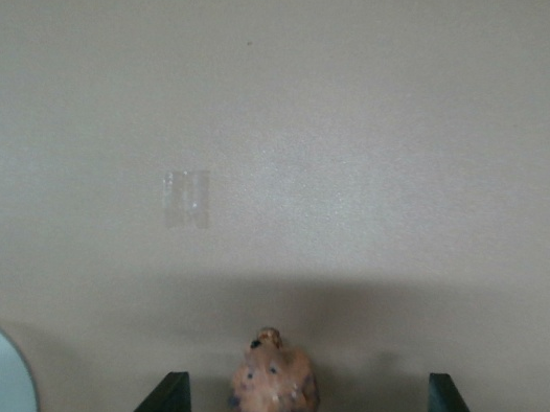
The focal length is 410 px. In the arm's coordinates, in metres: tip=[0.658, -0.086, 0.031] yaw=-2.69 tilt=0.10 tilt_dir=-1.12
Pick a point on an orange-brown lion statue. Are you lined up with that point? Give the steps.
Orange-brown lion statue: pixel (271, 402)
Spot straight below the gripper: (310, 382)
Gap right in the picture ≈ -0.011 m
Gap up in the picture ≈ 0.005 m (as if seen from straight overhead; perspective puts the point's pixel below the landing spot)
Picture right, in the arm's axes = (cos(yaw), sin(yaw)) = (cos(-2.69), sin(-2.69)) = (-0.900, -0.436)
Picture up, in the arm's axes = (-sin(yaw), cos(yaw)) = (0.436, -0.900)
Move = gap right × picture right + gap up × picture up = -0.011 × (-0.900, -0.436) + 0.005 × (0.436, -0.900) = (0.012, 0.000) m
Goal = tip + move = (0.658, -0.086) + (0.012, 0.000) = (0.670, -0.086) m
Length of the move = √(0.012² + 0.000²) = 0.012 m
Lined up (within 0.02 m)? 0.012 < 0.02, so yes
